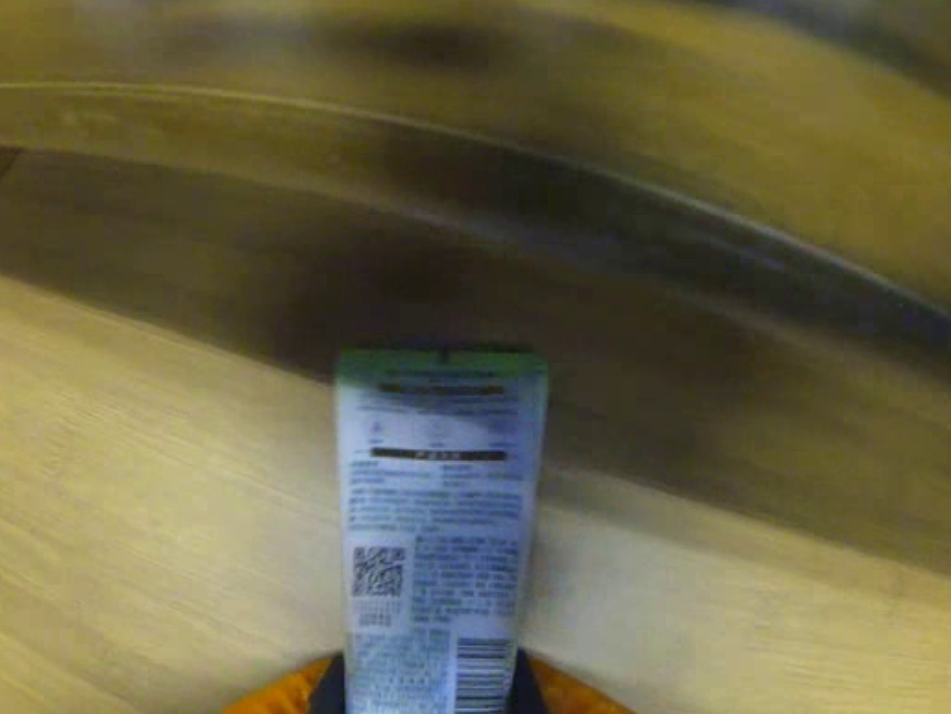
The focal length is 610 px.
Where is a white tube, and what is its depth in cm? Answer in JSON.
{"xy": [433, 524], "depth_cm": 10.3}
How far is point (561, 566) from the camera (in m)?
0.143
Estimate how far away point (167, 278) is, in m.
0.163
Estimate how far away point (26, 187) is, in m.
0.174
